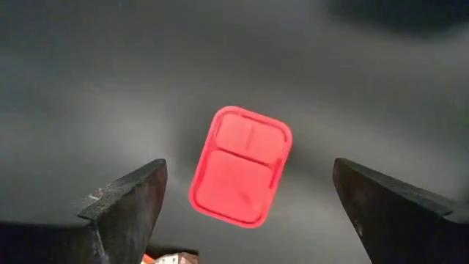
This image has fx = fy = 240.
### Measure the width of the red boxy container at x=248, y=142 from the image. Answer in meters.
0.051

